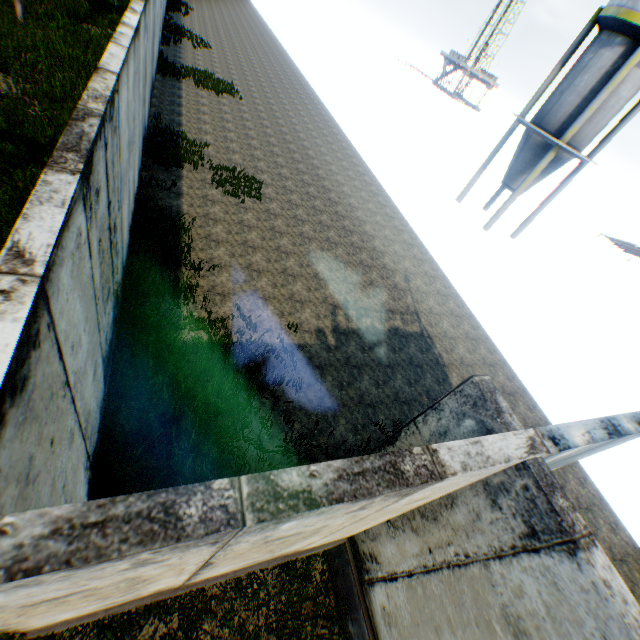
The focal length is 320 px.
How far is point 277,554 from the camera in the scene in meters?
3.48

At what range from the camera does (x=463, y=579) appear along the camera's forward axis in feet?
9.09

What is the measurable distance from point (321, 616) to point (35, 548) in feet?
15.3

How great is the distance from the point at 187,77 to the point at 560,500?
2082 cm

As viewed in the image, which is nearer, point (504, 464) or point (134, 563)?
point (134, 563)

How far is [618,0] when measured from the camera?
1358 cm

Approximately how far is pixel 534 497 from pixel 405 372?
5.92 metres

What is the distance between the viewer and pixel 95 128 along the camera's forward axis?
9.89 ft

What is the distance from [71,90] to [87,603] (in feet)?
44.0

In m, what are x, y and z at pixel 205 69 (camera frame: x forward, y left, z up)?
(18.16, 6.50, 14.21)

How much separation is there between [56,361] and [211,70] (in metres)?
22.4

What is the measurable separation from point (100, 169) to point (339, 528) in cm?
421

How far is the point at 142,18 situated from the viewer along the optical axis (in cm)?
652

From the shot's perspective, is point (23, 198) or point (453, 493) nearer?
point (453, 493)

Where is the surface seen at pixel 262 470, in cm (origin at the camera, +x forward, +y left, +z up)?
(493, 89, -232)

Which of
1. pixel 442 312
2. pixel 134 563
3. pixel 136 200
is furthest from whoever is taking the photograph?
pixel 442 312

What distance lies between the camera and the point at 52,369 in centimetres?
212

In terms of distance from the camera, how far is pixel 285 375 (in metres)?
6.69

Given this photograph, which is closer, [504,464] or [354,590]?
[504,464]

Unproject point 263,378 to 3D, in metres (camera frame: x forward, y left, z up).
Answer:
(6.28, 1.11, -1.15)

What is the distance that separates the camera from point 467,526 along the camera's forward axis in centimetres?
277

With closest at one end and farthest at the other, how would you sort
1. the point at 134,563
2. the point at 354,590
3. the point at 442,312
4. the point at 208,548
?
the point at 134,563 → the point at 208,548 → the point at 354,590 → the point at 442,312

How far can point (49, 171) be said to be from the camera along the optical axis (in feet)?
7.87
